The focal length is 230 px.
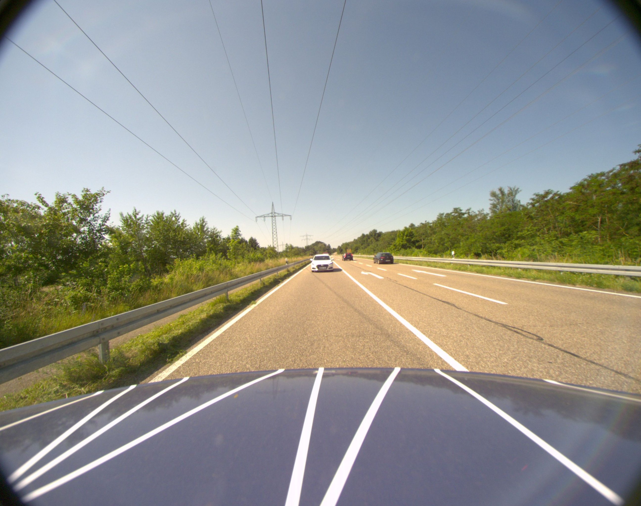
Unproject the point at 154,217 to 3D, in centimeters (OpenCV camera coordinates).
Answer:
(-1998, -455, 2696)

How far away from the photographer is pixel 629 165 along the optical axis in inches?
530

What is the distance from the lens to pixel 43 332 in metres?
5.16

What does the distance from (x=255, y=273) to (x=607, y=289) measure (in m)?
20.1

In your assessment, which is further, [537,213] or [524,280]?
[537,213]

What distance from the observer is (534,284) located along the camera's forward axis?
31.0ft

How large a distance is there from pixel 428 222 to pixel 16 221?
4430cm

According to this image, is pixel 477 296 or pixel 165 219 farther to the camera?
pixel 165 219

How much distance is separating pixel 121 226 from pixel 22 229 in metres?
18.6

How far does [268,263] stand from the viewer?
26216mm

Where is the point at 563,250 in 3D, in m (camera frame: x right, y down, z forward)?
(16.63, -0.36, 15.48)

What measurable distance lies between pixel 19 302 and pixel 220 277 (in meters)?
8.03

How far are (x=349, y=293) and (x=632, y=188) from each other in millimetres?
18951

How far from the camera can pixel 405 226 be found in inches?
1802

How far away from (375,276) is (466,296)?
7.18 metres

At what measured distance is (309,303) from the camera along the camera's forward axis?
7636 mm

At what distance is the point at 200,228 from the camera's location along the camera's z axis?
2914 cm

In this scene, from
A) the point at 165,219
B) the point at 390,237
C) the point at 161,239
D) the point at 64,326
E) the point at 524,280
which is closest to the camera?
the point at 64,326

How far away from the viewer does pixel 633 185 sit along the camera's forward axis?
44.4ft

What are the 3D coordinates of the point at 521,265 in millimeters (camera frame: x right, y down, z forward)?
(9777, 497, 11034)

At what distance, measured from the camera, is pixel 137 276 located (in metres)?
9.76

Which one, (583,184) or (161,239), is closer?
(583,184)

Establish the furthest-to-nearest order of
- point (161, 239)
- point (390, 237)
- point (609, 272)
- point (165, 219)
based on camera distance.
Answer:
point (390, 237) > point (165, 219) > point (161, 239) > point (609, 272)
